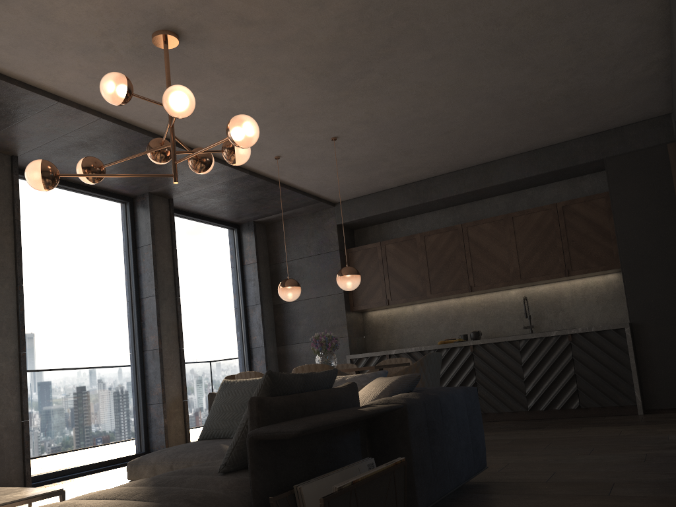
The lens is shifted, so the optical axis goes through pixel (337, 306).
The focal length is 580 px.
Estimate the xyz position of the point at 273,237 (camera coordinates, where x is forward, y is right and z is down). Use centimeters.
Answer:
(854, -94, -101)

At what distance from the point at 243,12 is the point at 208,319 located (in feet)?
15.1

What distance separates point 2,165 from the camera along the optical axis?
5.26 m

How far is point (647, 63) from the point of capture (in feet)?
16.1

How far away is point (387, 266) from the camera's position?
7.75 meters

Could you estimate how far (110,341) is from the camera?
20.7 ft

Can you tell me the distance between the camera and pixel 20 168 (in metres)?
5.65

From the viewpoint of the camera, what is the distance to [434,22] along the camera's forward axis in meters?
4.01

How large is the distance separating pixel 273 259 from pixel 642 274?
4.81 metres

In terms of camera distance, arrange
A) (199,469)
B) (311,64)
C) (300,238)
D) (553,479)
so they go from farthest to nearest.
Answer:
(300,238), (311,64), (553,479), (199,469)

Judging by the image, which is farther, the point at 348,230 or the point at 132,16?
the point at 348,230

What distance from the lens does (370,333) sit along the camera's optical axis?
27.0 ft

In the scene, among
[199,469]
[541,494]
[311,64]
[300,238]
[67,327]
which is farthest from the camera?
[300,238]

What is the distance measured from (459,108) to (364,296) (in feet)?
10.2

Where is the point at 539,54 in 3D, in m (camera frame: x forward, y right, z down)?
(4.58, 1.58, -1.98)

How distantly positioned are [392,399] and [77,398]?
4216 mm

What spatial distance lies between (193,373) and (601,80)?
17.9 feet

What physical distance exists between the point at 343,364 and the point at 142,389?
2270mm

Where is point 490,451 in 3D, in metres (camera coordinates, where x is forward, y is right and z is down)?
(4.66, 1.22, 1.15)

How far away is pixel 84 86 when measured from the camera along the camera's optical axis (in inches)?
172

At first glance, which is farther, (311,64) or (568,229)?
(568,229)

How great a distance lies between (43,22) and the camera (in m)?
3.58

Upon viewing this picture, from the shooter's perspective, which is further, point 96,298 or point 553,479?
point 96,298
